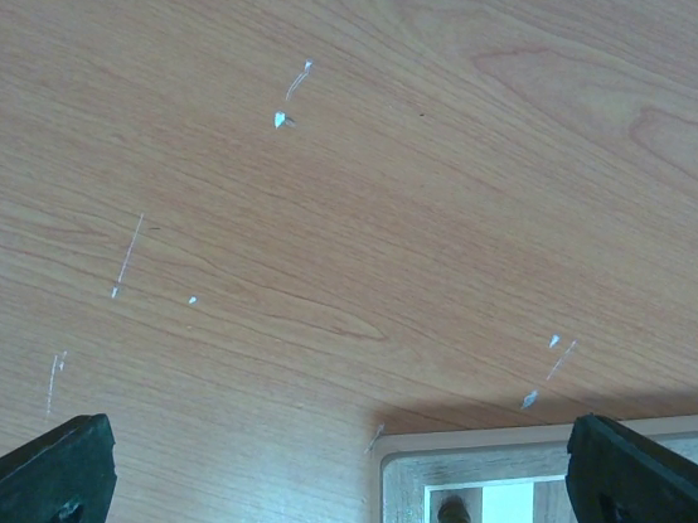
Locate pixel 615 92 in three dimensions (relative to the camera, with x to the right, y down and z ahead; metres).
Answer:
(0.158, -0.100, 0.295)

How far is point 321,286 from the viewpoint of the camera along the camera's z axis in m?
0.271

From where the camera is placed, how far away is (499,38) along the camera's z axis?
0.281 metres

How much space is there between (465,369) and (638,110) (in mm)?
187

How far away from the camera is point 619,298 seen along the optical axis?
30.3cm

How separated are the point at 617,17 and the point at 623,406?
23.5 centimetres

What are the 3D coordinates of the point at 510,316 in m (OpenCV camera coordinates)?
(0.095, 0.033, 0.291)

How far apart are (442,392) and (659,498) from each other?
22.2cm

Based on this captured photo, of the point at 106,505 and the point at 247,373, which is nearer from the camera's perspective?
the point at 106,505

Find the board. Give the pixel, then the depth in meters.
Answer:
[405, 507], 0.260 meters

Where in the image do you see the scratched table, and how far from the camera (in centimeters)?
[319,216], 26.9 centimeters

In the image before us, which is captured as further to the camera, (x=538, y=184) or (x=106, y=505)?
(x=538, y=184)

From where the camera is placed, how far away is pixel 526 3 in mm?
283

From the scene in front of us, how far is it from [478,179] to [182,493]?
0.240m

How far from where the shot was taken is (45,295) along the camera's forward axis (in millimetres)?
247

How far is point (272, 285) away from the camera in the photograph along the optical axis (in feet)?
0.875

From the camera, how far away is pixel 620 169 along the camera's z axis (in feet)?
0.979

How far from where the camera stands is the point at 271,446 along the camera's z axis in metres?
0.271

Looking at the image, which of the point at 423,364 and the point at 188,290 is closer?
the point at 188,290
